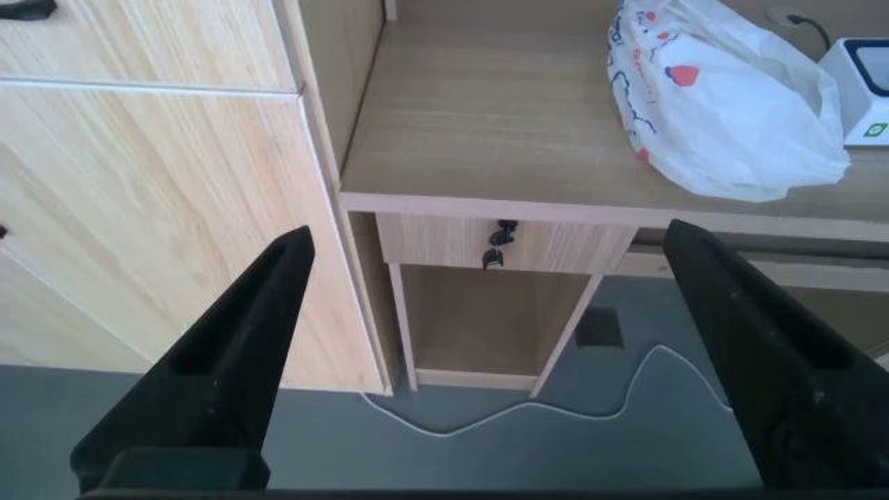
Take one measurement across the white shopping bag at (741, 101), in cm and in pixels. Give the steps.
True size ≈ 24.4 cm
Edge pixels: (616, 101), (839, 101)
Size in pixels = 839 - 616 = 223 px
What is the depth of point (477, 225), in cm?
50.4
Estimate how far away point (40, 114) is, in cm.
41.0
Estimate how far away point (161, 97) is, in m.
0.386
